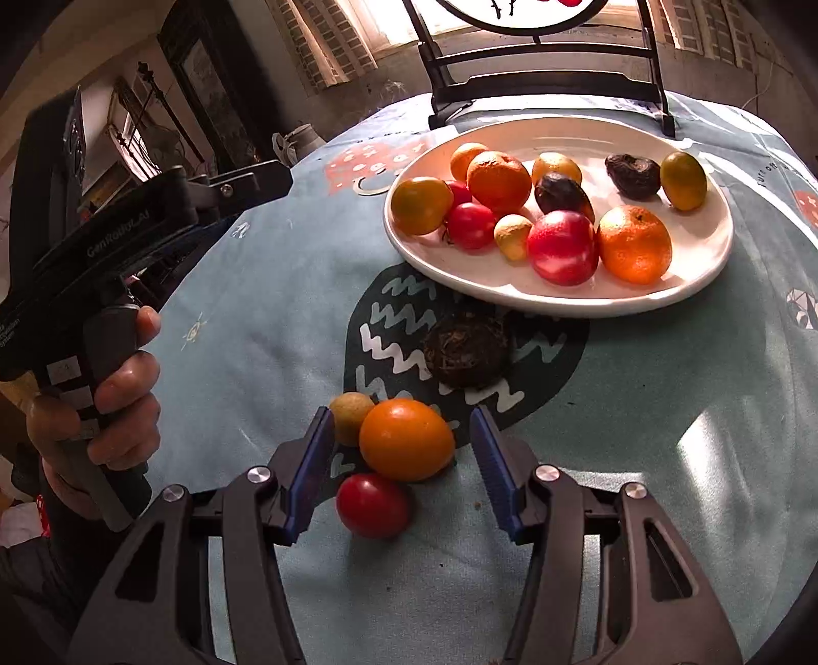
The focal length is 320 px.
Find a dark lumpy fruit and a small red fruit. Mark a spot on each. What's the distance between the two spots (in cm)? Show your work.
Dark lumpy fruit: at (468, 353), depth ~ 13.8 cm
Small red fruit: at (373, 504), depth ~ 10.7 cm
Offset in the image plane ~ 6.9 cm
Depth offset = 13.8 - 10.7 = 3.1 cm
Straight-line distance = sqrt(offset in the image plane**2 + depth offset**2) = sqrt(6.9**2 + 3.1**2) = 7.6 cm
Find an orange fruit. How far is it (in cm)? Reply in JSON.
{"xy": [407, 440], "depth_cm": 11.3}
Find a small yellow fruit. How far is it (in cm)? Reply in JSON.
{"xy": [350, 417], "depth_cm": 13.7}
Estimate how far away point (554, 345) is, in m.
0.14
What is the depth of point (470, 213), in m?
0.18
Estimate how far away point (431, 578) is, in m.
0.10
